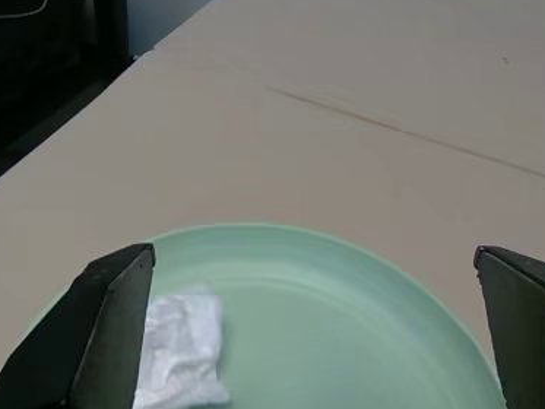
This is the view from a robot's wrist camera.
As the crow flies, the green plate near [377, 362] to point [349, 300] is 32 mm.
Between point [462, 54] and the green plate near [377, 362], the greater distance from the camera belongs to point [462, 54].
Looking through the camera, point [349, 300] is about 267 mm away.
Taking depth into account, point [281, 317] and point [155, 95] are 212 mm apart.
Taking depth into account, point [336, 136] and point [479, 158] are 98 mm apart.
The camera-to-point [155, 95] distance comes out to 405 mm.
